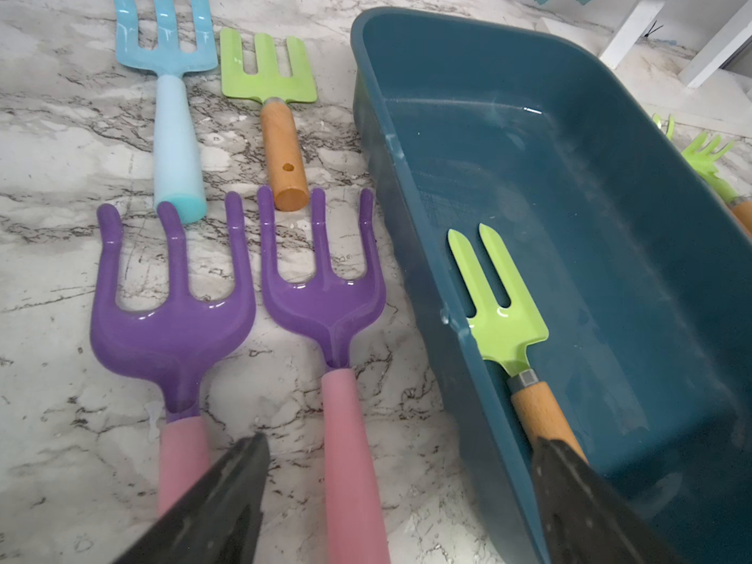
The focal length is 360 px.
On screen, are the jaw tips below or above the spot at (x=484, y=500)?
above
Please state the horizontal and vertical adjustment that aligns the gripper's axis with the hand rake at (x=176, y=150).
left by 12.7 cm and up by 4.1 cm
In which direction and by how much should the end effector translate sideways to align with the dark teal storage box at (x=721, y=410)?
right by 22.1 cm
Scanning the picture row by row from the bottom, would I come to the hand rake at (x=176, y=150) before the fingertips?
no
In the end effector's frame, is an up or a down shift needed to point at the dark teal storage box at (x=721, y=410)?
down
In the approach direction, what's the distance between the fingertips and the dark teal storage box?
11.1 cm
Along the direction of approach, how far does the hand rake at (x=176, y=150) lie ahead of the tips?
14.5 cm
